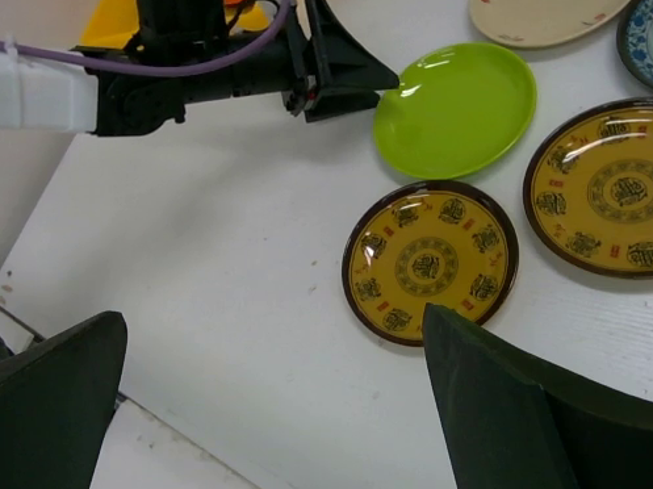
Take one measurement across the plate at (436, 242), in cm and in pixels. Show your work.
True size: about 15.1 cm
Edge pixels: (344, 291), (513, 229)
Size in pixels = sqrt((513 - 344)^2 + (291 - 229)^2) = 180 px
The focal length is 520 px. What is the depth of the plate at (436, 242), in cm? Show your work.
Distance from the camera = focal length * true size / size in pixels = 520 * 15.1 / 180 = 43.6 cm
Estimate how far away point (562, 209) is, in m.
0.41
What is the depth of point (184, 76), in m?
0.44
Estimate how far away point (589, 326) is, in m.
0.37
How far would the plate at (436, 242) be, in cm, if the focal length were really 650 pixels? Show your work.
Distance from the camera = focal length * true size / size in pixels = 650 * 15.1 / 180 = 54.5 cm
